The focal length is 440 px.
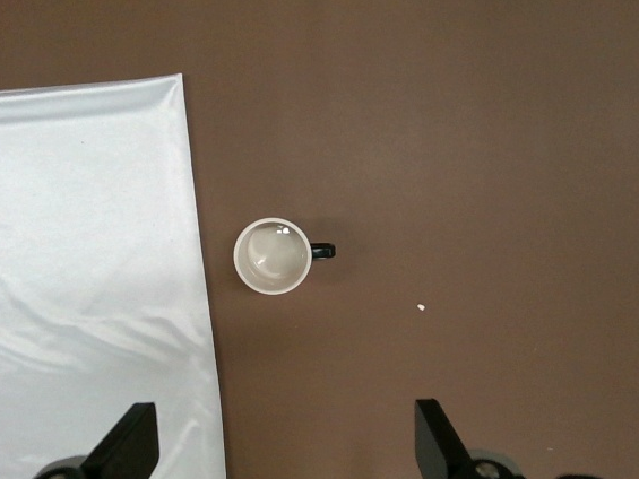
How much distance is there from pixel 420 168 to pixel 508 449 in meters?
0.438

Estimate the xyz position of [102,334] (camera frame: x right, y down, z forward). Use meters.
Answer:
(-0.313, 0.138, 0.622)

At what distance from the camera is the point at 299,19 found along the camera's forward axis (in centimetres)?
59.7

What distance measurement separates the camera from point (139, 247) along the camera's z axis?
2.017ft

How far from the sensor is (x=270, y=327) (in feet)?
2.057

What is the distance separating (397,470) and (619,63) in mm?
662

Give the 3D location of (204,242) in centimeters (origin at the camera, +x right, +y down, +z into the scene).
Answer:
(-16.3, 0.4, 61.7)

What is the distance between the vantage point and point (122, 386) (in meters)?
0.628

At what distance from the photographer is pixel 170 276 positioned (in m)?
0.618

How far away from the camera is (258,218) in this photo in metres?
0.618

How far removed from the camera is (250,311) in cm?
62.5

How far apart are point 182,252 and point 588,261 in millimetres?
581

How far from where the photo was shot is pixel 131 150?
23.80 inches

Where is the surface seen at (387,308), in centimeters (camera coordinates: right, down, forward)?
(9.7, 10.0, 62.7)

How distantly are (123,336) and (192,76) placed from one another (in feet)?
1.246

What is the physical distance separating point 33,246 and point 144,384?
252mm

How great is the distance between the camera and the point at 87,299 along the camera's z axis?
618 mm

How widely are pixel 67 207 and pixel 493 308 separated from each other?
62.3 centimetres
